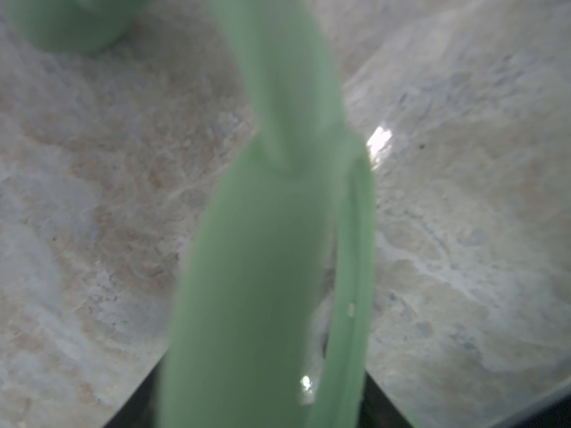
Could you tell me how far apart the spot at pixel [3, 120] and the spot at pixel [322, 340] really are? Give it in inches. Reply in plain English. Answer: roughly 5.0 in
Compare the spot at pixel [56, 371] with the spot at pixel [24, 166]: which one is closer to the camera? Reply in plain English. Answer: Looks like the spot at pixel [24, 166].
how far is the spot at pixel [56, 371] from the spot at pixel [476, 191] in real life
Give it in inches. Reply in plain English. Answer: Roughly 7.5 in.
